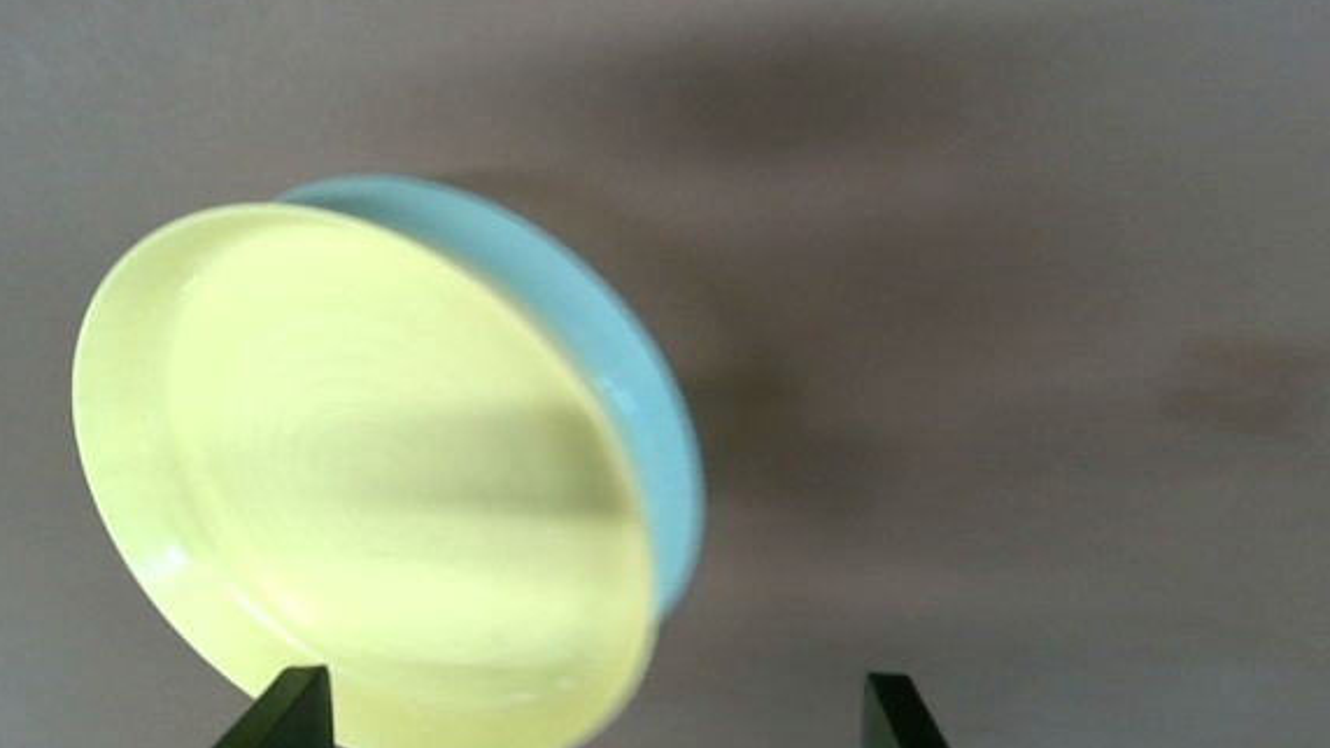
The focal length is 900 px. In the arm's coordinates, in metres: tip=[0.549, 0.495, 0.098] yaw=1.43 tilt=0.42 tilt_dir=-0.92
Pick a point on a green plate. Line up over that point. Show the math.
Green plate: pixel (380, 476)
Spot straight below the gripper: (730, 433)
Error right in the picture ≈ -0.099 m
Error up in the picture ≈ -0.015 m
Picture right, in the arm's axes = (cos(yaw), sin(yaw)) = (cos(1.43), sin(1.43)) = (0.140, 0.990)
Picture up, in the arm's axes = (-sin(yaw), cos(yaw)) = (-0.990, 0.140)
Move = error right · picture right + error up · picture up = -0.099 · (0.140, 0.990) + (-0.015) · (-0.990, 0.140) = (0.001, -0.100) m
New position = tip + move = (0.549, 0.495) + (0.001, -0.100) = (0.550, 0.395) m
Distance to move = √(0.001² + (-0.100)²) = 0.100 m
Lined up before the move (within 0.02 m)? 0.100 ≥ 0.02, so no
